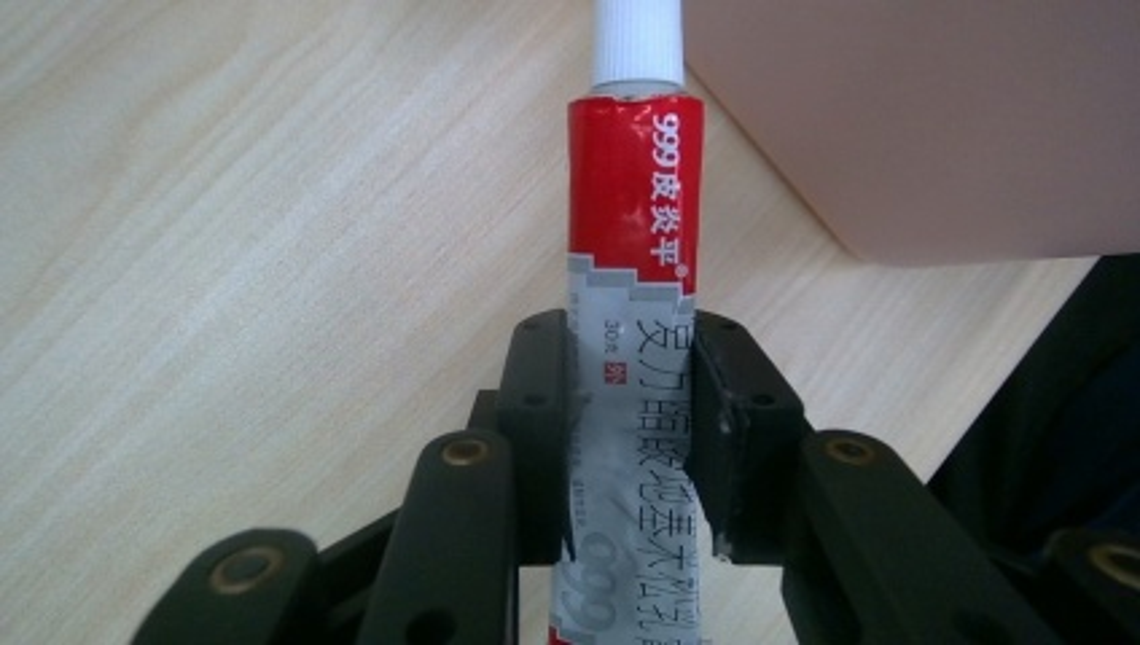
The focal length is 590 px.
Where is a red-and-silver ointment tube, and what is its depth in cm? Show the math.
Position in the image: (622, 600)
Edges: (571, 322), (692, 323)
Size in the image = √((692 - 571)² + (323 - 322)²) = 121 px
Physical size ≈ 2.0 cm
Distance = focal length · physical size / size in the image = 590 · 2.0 / 121 = 9.8 cm
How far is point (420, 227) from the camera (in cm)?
15.9
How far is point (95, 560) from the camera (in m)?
0.14
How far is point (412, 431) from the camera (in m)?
0.16
